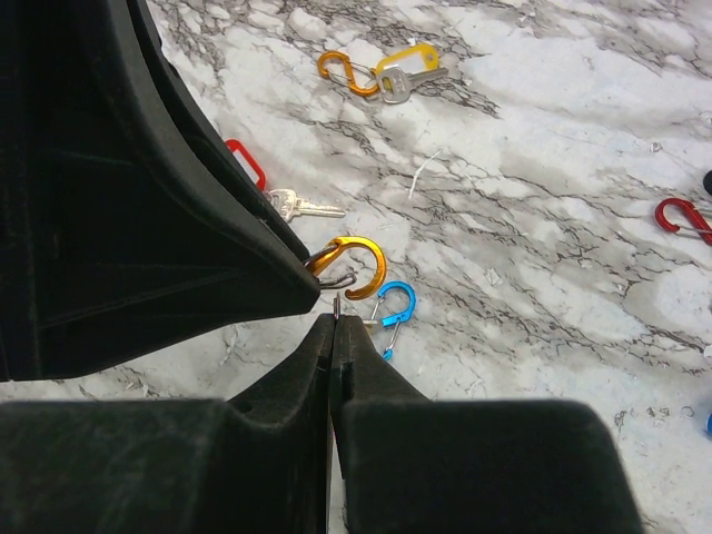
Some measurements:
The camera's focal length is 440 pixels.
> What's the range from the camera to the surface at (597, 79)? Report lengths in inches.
around 12.0 in
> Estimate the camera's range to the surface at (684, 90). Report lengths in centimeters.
around 29.8 cm
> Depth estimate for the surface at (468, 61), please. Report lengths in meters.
around 0.318 m
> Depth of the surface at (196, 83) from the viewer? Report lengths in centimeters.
around 32.4 cm
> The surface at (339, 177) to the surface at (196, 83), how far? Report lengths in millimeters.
around 138 mm
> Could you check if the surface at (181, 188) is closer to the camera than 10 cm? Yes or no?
yes
